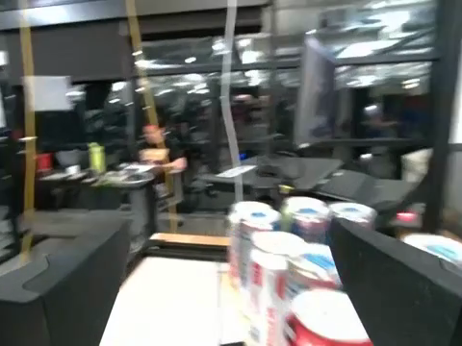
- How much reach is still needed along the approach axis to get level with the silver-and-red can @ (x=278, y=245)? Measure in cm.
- about 18.4 cm
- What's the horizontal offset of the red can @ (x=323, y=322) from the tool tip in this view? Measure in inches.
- 2.8 in right
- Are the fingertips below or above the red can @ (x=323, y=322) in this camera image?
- above
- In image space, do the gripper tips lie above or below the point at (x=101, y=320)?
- above
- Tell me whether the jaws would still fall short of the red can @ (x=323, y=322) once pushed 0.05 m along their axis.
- yes
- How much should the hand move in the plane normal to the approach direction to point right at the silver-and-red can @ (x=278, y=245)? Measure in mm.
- 72 mm right and 123 mm down
